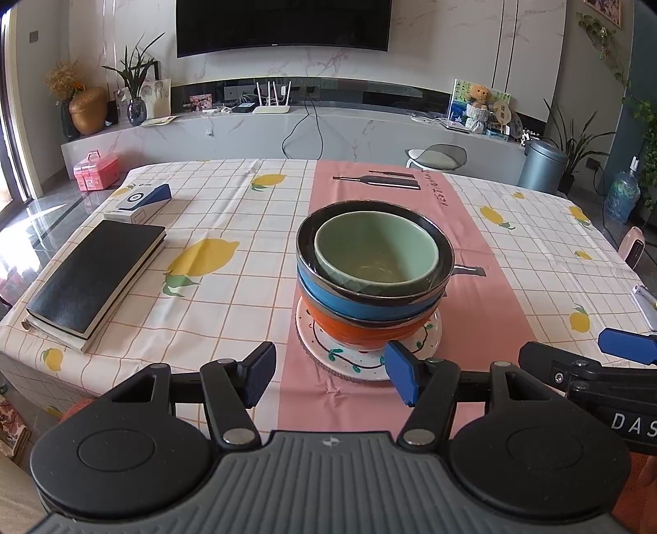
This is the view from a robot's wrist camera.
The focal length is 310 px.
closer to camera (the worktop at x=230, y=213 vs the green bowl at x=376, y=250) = the green bowl
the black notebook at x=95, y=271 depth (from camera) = 31.1cm
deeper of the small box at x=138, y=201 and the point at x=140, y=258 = the small box at x=138, y=201
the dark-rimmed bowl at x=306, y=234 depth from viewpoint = 23.6cm
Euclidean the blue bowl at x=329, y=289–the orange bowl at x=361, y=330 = 4.0cm
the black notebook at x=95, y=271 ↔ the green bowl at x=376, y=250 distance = 34.7cm
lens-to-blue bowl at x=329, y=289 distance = 20.3cm
